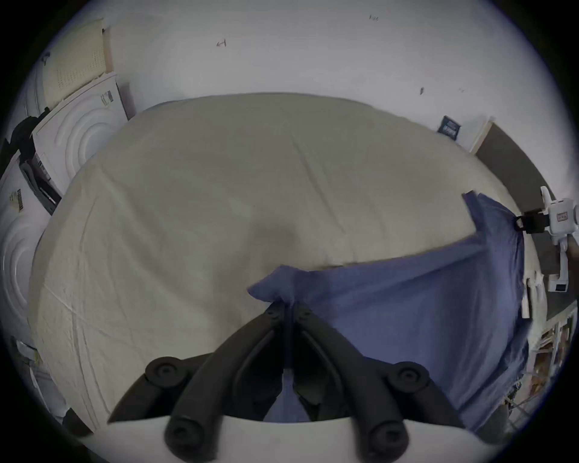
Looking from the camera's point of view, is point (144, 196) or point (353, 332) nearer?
point (353, 332)

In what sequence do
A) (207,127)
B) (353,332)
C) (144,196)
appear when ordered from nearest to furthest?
1. (353,332)
2. (144,196)
3. (207,127)

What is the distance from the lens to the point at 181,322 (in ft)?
0.412

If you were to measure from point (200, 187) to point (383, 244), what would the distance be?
24.9 cm

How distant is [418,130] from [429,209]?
1.941 feet

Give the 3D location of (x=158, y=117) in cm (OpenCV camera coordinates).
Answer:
(-50.2, -44.0, 42.4)

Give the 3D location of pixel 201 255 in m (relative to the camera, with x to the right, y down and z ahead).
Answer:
(-0.092, 0.024, 0.162)

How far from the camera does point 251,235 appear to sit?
0.178 m

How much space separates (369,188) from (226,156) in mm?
233

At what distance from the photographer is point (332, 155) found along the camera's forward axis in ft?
0.911

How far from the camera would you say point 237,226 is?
18.3cm

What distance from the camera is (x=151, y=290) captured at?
0.446 ft

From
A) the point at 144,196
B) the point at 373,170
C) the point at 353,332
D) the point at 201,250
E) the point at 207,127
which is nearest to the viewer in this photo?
the point at 353,332

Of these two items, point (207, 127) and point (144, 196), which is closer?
point (144, 196)

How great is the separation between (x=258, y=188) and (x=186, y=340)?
0.192 meters

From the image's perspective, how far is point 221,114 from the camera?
1.258 feet

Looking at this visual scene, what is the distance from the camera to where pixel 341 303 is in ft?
0.473

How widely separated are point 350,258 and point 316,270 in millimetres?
41

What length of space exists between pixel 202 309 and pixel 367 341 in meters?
0.155

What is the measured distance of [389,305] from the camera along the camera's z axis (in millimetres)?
146

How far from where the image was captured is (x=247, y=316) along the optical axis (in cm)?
13.7

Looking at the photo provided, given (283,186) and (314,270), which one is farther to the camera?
(283,186)

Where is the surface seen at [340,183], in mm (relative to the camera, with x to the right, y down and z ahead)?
(73, -70, 234)
